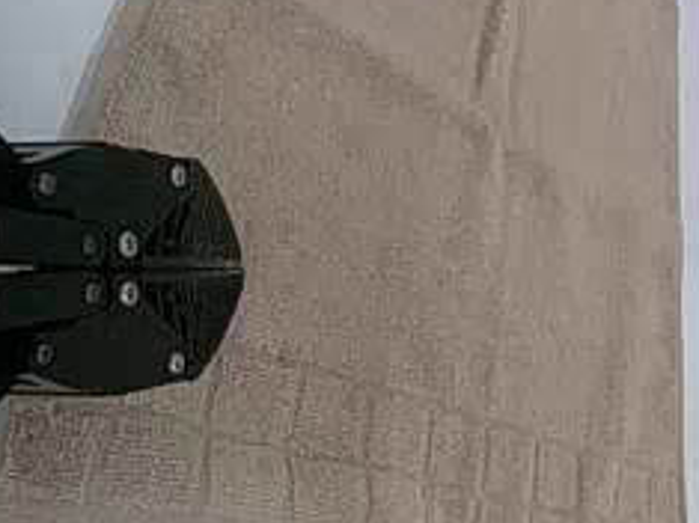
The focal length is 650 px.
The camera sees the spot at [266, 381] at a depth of 22.7 cm.
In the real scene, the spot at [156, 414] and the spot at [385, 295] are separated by 9.5 cm, point to point.
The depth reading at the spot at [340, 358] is 24.4 cm.
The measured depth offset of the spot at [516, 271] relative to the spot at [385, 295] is 4.4 cm.
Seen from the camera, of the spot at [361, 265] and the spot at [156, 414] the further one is the spot at [361, 265].
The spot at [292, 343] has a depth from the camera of 23.5 cm.
